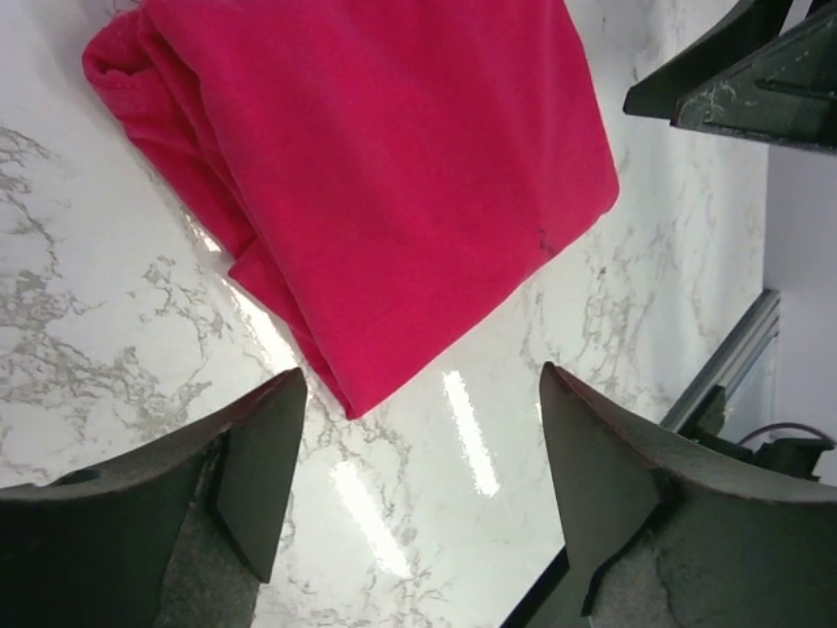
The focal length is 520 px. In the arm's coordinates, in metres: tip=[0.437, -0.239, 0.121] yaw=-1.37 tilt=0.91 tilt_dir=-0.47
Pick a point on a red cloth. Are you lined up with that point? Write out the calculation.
Red cloth: pixel (387, 160)
Where the gripper would land if it went straight down: (282, 322)
Gap right in the image ≈ 0.039 m
Gap up in the image ≈ 0.068 m
Image right, in the arm's axes = (cos(yaw), sin(yaw)) = (cos(-1.37), sin(-1.37)) = (0.199, -0.980)
Image up, in the arm's axes = (-sin(yaw), cos(yaw)) = (0.980, 0.199)
Move = gap right × image right + gap up × image up = 0.039 × (0.199, -0.980) + 0.068 × (0.980, 0.199) = (0.074, -0.025) m
Target = tip + move = (0.437, -0.239) + (0.074, -0.025) = (0.511, -0.264) m
Length of the move = √(0.074² + (-0.025)²) = 0.078 m
Lined up (within 0.02 m)? 0.078 ≥ 0.02, so no
